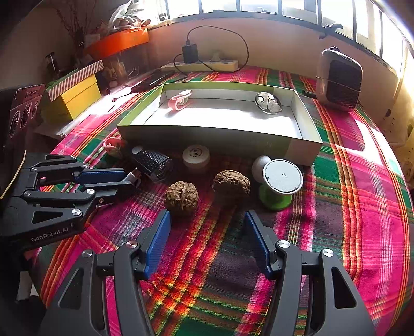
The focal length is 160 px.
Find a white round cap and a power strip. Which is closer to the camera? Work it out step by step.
White round cap: pixel (196, 155), depth ≈ 15.4 cm
Power strip: pixel (202, 67), depth ≈ 41.8 cm
Depths: 15.4 < 41.8
Answer: white round cap
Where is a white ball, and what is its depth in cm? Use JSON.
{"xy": [260, 164], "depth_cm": 13.3}
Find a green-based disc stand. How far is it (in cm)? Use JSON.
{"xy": [282, 181], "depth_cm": 11.1}
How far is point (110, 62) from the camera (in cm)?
40.9
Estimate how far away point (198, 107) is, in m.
0.251
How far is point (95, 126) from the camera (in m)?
0.271
